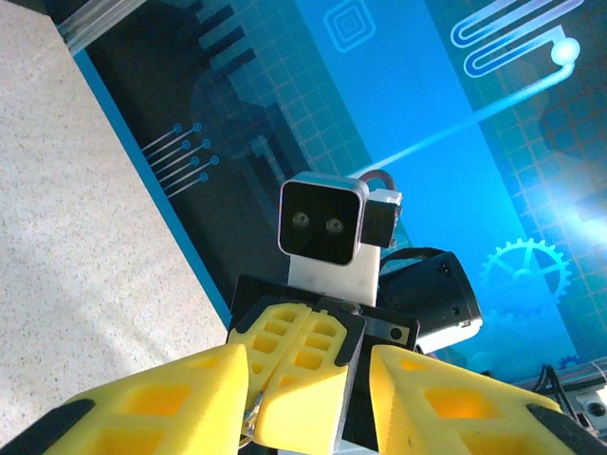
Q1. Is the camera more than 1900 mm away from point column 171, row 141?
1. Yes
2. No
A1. 2

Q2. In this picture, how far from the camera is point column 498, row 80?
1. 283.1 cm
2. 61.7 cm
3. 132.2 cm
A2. 2

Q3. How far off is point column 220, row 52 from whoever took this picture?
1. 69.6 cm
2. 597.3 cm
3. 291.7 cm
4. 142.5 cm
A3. 1

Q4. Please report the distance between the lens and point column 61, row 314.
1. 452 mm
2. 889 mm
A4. 1

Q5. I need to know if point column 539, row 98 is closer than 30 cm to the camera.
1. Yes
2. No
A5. 2

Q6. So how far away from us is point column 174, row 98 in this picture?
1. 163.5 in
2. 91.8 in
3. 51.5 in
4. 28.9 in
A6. 4

